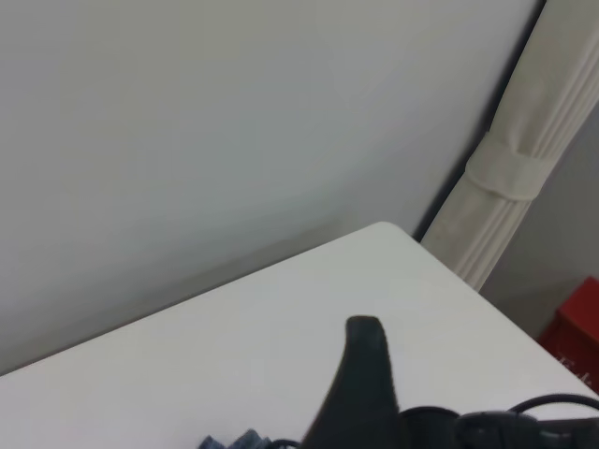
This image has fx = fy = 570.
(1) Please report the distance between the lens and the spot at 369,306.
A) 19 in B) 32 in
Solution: B)
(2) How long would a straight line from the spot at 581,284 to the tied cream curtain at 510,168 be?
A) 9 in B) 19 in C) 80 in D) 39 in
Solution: B)
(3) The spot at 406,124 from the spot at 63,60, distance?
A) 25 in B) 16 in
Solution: A)
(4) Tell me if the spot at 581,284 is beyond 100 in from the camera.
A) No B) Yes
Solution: A)
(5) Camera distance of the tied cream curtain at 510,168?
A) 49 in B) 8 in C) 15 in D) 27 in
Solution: A)
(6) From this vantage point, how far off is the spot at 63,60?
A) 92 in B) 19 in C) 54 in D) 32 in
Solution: B)
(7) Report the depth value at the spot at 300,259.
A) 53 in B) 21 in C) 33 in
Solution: C)
